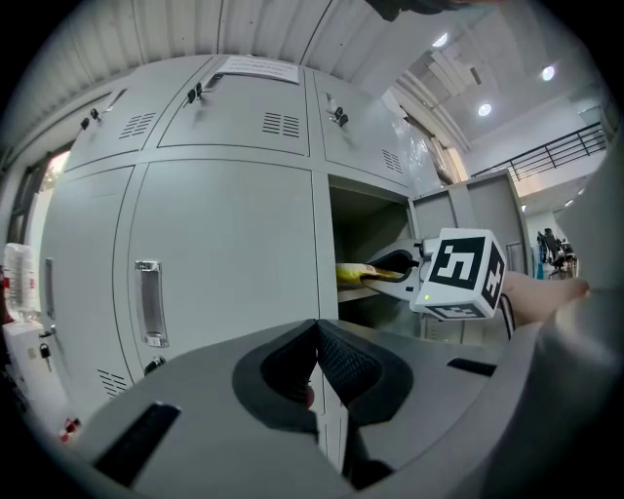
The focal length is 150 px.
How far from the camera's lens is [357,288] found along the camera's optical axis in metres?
0.29

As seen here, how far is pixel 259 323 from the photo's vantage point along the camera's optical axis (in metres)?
0.17

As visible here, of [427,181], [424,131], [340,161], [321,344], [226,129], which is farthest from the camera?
[424,131]

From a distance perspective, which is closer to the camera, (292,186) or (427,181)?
(292,186)

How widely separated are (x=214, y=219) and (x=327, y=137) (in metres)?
0.26

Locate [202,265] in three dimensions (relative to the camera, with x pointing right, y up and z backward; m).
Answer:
(-0.134, -0.020, -0.152)

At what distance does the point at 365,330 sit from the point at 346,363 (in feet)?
0.08

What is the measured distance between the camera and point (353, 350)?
68 mm

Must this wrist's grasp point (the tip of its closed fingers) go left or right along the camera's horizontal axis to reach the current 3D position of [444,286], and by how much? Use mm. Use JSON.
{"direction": "right", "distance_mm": 126}

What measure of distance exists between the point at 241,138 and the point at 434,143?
6056 mm

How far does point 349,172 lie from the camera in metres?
0.26

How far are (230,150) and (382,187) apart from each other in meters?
0.29

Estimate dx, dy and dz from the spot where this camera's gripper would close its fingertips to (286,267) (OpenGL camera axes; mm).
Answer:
(-44, 29, -81)

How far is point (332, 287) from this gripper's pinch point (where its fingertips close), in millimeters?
104

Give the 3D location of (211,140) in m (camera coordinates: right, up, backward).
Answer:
(-0.157, 0.167, -0.169)

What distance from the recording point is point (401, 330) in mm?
387

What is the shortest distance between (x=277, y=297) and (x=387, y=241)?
41.8cm

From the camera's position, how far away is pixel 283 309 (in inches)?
7.14

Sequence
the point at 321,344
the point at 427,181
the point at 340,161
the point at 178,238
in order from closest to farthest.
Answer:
the point at 321,344
the point at 178,238
the point at 340,161
the point at 427,181

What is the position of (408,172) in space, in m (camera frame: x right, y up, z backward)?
(0.271, 0.221, -0.351)

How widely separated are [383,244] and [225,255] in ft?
1.55

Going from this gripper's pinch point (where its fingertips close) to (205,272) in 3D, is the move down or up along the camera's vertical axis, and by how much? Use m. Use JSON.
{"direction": "up", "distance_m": 0.025}

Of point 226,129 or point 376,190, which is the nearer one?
point 226,129

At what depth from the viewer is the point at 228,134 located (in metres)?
0.18

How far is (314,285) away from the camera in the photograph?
0.660ft

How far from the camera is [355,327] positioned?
0.09 metres

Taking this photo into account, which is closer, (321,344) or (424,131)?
(321,344)
